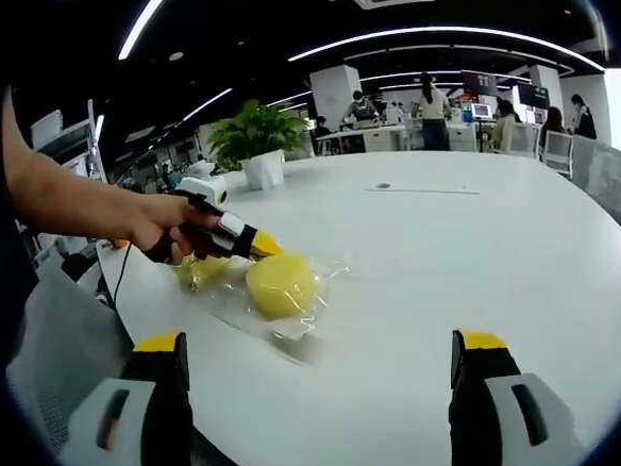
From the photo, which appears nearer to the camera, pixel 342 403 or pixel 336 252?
pixel 342 403

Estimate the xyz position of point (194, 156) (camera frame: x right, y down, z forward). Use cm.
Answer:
(-329.9, -214.8, 546.9)

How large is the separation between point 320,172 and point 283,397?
0.786 metres

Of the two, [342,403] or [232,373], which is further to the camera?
[232,373]

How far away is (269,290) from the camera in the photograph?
0.233 metres

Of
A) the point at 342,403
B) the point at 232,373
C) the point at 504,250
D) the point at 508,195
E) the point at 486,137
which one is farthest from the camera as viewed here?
the point at 486,137

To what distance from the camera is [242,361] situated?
0.191 metres

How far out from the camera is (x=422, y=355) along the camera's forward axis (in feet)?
0.502

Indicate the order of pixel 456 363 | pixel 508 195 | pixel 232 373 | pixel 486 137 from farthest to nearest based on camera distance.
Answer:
pixel 486 137 > pixel 508 195 > pixel 232 373 > pixel 456 363

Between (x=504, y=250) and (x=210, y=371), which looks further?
(x=504, y=250)

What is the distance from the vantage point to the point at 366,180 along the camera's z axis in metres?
0.635

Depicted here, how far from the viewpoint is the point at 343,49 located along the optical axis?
11.788 feet

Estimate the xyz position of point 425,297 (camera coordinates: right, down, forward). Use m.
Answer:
(0.123, 0.069, 0.211)

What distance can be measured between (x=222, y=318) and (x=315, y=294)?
12.2 cm

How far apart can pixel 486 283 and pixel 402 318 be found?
0.114 meters

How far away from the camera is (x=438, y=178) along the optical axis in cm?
53.8

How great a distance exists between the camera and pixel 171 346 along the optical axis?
7.9 cm

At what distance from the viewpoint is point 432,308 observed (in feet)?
0.640

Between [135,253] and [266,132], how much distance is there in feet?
1.979

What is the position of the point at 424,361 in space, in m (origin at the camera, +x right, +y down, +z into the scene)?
(0.095, 0.108, 0.148)

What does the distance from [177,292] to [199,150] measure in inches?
249.60

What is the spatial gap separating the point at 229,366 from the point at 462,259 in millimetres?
304

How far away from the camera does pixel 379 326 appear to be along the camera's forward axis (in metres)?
0.197
